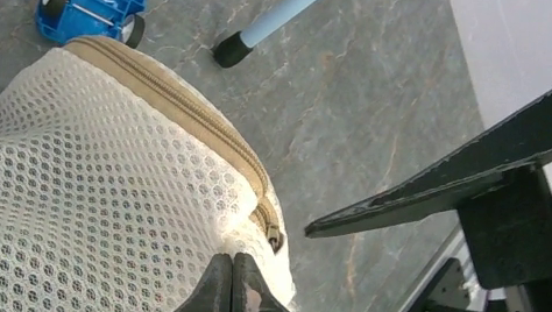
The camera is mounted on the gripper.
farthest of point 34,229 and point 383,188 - point 383,188
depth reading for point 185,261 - 6.0 in
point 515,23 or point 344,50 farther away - point 515,23
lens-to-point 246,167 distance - 6.2 in
